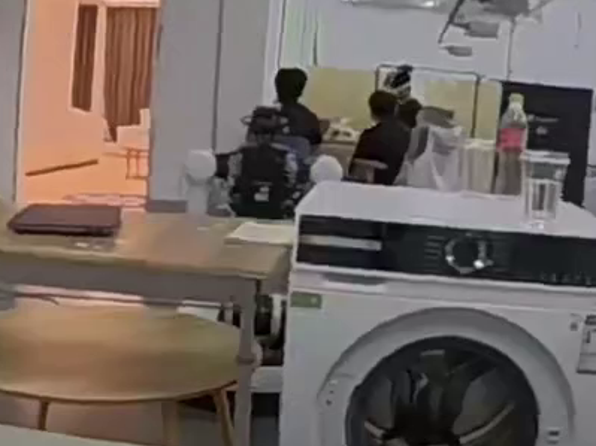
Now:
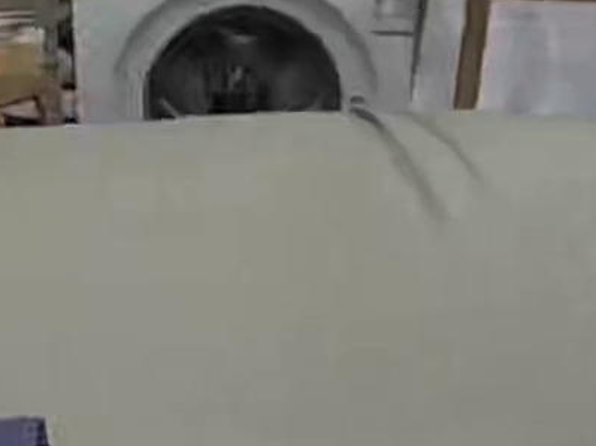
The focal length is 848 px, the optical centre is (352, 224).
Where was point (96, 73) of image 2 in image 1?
[300, 390]
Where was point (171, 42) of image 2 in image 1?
[377, 365]
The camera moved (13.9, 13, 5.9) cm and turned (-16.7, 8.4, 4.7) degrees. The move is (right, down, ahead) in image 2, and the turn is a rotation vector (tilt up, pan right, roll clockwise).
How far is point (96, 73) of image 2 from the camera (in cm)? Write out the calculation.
Same point in image 1: (300, 390)
Lens distortion: too large to triangulate
Depth ≈ 141.5 cm
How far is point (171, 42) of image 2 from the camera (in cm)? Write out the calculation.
Same point in image 1: (377, 365)
Lens distortion: too large to triangulate
Depth ≈ 141.5 cm
